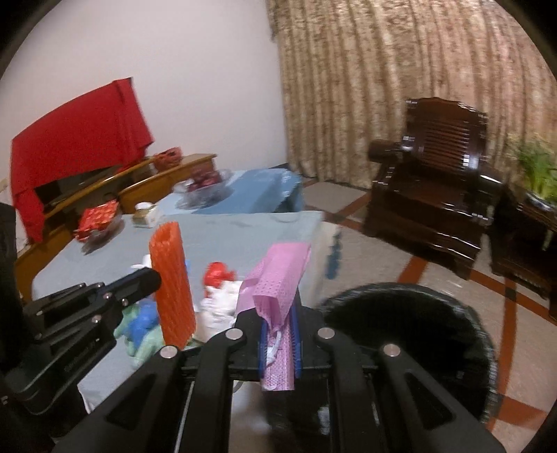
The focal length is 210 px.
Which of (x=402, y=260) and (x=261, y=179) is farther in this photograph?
(x=402, y=260)

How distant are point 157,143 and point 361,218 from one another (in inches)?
72.24

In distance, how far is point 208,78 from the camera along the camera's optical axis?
1589mm

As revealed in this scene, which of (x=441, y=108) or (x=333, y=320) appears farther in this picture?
(x=441, y=108)

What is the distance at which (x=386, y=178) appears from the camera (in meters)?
1.15

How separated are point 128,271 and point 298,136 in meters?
2.45

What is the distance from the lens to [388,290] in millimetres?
315

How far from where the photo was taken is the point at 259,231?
564 millimetres

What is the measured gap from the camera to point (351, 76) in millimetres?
1588

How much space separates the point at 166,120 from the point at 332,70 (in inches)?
67.54

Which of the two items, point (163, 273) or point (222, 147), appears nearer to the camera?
point (163, 273)

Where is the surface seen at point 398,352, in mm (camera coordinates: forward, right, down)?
(62, 45, 43)

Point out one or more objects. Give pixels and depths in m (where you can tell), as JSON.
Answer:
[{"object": "dark wooden side table", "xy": [522, 237]}, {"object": "plain white wall", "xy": [195, 87], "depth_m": 1.548}, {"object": "floor-length beige patterned curtain", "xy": [400, 80], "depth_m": 1.247}, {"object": "light wooden bench", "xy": [160, 178], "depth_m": 1.337}, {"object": "dark carved wooden armchair", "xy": [432, 185], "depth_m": 1.191}, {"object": "bright red cloth", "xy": [77, 136]}]

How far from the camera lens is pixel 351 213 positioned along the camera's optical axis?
1679mm

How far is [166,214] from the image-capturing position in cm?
80.9

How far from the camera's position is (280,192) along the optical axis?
104.4 cm

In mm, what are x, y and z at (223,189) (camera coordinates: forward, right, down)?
(830, -224, -194)

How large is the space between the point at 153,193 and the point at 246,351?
1582mm
